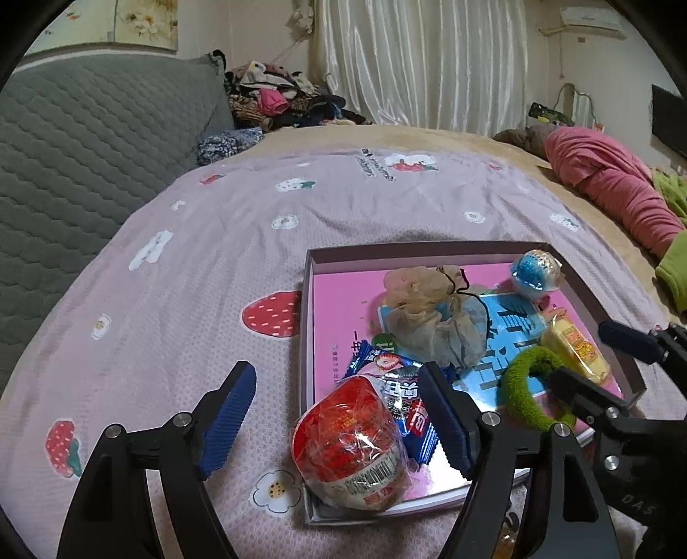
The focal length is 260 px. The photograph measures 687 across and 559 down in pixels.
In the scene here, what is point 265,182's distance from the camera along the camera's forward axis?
0.48 m

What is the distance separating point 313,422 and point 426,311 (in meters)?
0.12

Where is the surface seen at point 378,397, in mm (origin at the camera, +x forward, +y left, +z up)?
(127, -20, -52)

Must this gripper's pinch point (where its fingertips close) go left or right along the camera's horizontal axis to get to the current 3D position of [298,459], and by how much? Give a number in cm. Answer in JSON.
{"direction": "left", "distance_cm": 1.9}

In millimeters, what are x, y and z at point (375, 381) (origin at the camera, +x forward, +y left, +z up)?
(158, -22, -53)

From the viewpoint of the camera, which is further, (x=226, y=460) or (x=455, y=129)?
(x=455, y=129)

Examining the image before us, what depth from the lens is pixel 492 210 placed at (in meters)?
0.36

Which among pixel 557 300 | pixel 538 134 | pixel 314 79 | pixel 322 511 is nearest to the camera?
pixel 322 511

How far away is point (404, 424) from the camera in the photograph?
0.454 feet

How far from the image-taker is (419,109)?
6.221ft

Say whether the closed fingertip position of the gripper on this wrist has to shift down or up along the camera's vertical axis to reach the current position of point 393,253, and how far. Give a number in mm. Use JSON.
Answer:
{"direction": "up", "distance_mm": 76}

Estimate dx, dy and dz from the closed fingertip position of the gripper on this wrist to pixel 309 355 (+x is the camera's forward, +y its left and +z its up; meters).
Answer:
(0.054, 0.021, -0.008)

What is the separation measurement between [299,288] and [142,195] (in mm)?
643

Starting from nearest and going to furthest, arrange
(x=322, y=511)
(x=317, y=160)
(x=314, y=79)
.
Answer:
1. (x=322, y=511)
2. (x=317, y=160)
3. (x=314, y=79)

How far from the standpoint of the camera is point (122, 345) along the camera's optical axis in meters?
0.20

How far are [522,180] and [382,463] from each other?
713mm

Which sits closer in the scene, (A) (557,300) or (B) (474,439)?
(B) (474,439)

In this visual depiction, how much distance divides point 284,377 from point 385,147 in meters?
0.79

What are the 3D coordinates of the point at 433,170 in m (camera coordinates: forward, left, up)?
(0.520, -0.211, 0.277)

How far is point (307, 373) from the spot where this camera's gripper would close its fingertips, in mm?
49

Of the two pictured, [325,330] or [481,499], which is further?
[325,330]

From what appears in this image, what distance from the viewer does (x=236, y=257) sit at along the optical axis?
297 millimetres

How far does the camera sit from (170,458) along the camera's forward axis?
0.05m

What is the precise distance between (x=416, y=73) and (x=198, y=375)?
2622 millimetres

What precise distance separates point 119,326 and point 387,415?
28.4 centimetres

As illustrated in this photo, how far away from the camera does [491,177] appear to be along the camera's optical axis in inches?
19.79

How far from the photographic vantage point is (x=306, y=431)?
4.38 inches
